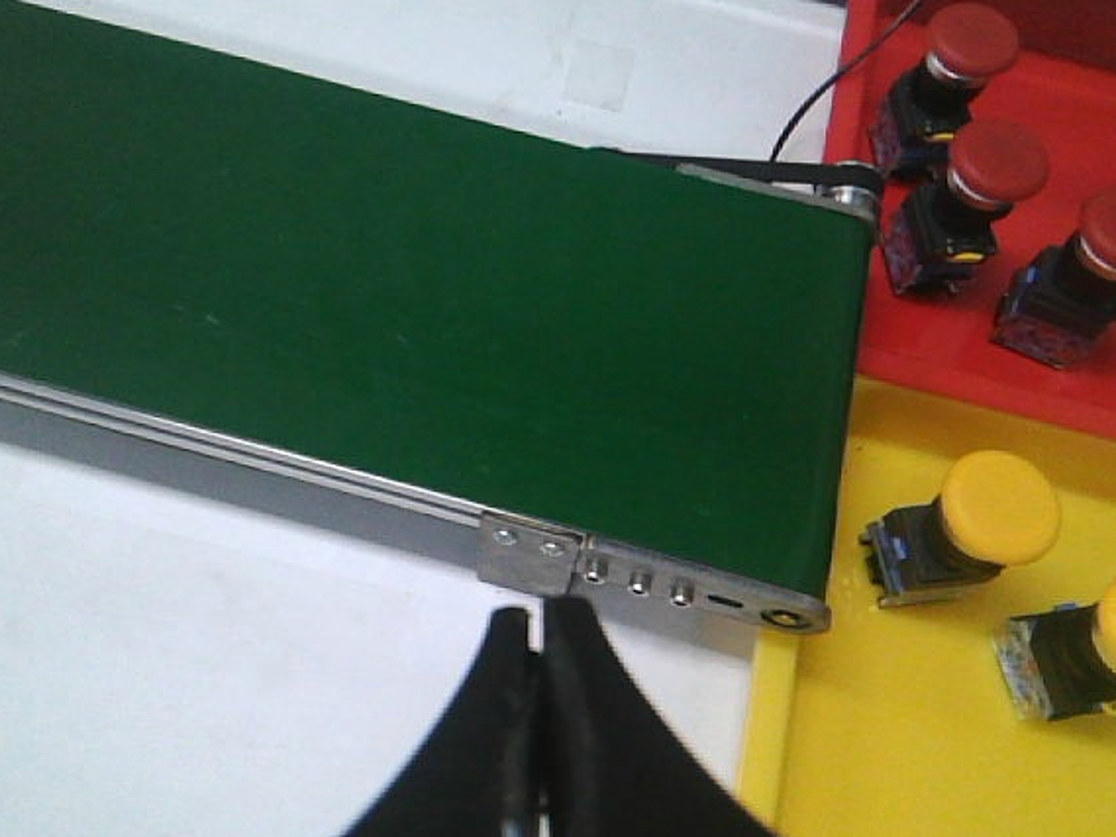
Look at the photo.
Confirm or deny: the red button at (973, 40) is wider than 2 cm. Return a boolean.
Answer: True
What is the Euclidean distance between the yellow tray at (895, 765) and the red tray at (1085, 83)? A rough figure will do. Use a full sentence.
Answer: distance from the yellow tray at (895, 765) to the red tray at (1085, 83) is roughly 36 cm
